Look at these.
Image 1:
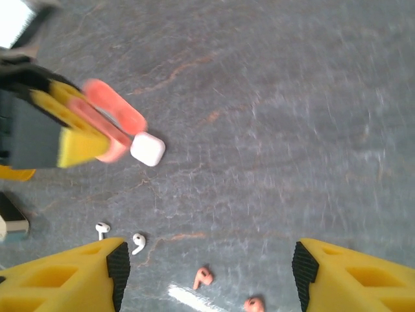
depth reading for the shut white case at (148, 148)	39.0 centimeters
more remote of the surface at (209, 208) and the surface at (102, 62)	the surface at (102, 62)
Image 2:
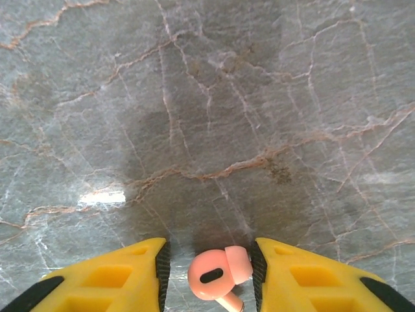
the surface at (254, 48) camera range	6.7 centimeters
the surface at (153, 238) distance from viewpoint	8.7 centimeters
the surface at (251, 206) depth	8.5 centimeters
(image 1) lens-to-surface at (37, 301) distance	5.6 centimeters
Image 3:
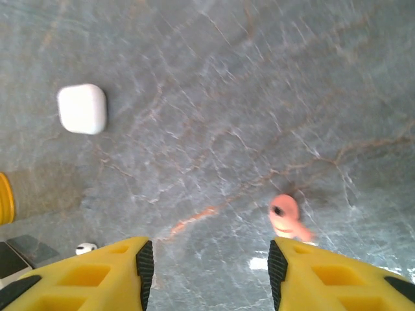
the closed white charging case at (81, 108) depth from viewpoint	22.1 centimeters
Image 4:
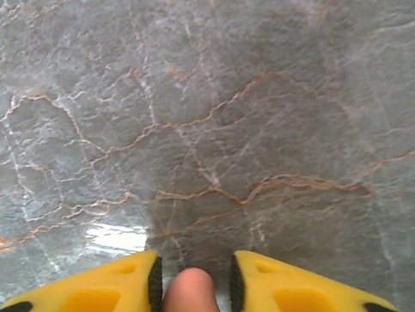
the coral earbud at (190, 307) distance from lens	8.7 centimeters
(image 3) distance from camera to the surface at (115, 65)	21.5 centimeters
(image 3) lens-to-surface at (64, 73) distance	26.9 centimeters
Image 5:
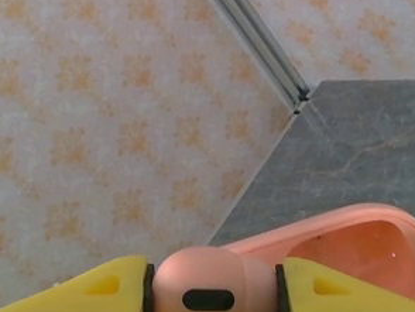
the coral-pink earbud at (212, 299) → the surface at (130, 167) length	70.8 centimeters
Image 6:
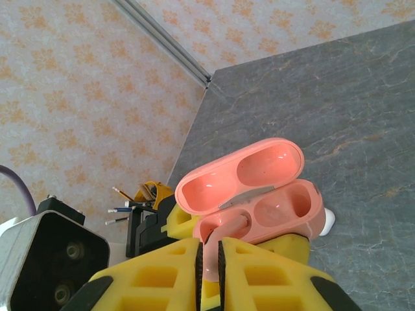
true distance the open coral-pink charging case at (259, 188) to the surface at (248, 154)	1.7 centimeters
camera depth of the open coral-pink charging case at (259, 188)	11.4 centimeters
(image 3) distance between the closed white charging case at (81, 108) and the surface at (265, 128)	16.6 centimeters
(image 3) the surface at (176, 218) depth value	19.4 centimeters
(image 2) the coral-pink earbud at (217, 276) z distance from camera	8.5 centimeters
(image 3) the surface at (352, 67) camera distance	11.4 centimeters
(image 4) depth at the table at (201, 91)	8.5 centimeters
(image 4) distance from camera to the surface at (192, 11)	8.0 centimeters
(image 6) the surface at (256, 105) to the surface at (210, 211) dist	55.8 centimeters
